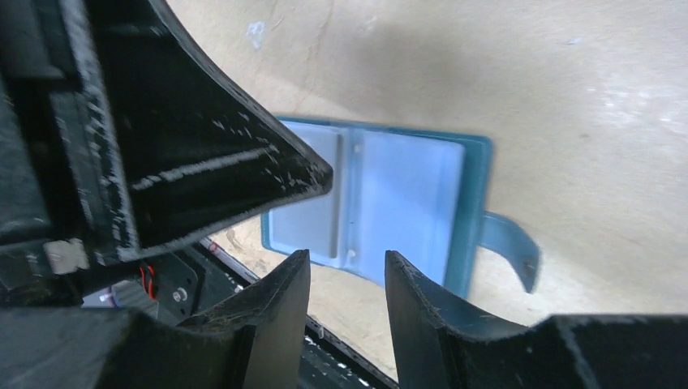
How far is the card holder seen at [397, 194] located from pixel [518, 100]?
A: 8 cm B: 1 cm C: 5 cm D: 3 cm
A: 8 cm
ok so pixel [551, 205] and pixel [457, 292], which one is further away from the camera in this shot
A: pixel [551, 205] B: pixel [457, 292]
B: pixel [457, 292]
Depth estimate for pixel [364, 309], please.
A: 7 cm B: 48 cm C: 13 cm D: 25 cm
D: 25 cm
Could you estimate how far the card holder seen at [397, 194] is from the camera?
A: 11 cm B: 21 cm
B: 21 cm
Depth of pixel [644, 222] minus depth of pixel [161, 45]?
A: 2 cm B: 7 cm C: 4 cm D: 3 cm
B: 7 cm
Of the two, pixel [518, 100] and pixel [434, 303], which one is farther back?
A: pixel [518, 100] B: pixel [434, 303]
A: pixel [518, 100]
I'd like to know the distance between pixel [434, 303] and pixel [457, 292].
A: 14 cm B: 19 cm
A: 14 cm
